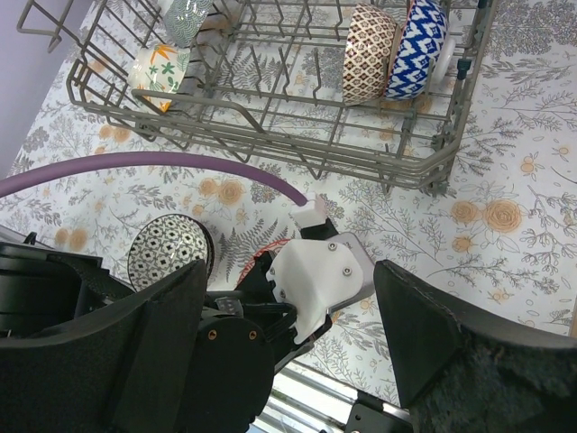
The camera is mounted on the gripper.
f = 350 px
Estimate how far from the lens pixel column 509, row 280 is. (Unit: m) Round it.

About 0.39 meters.

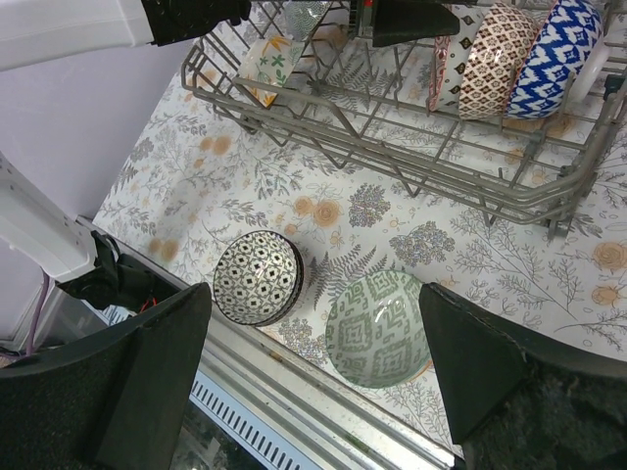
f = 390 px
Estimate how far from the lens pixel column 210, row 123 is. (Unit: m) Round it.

About 0.70 meters.

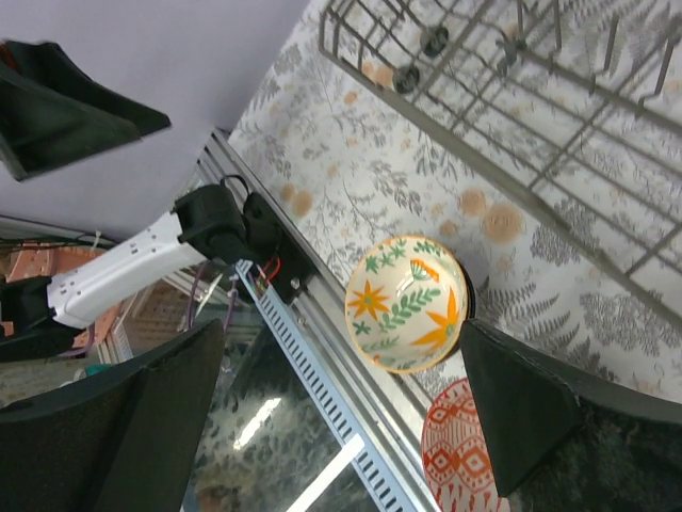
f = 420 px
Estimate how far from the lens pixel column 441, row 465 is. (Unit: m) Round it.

About 0.31 meters.

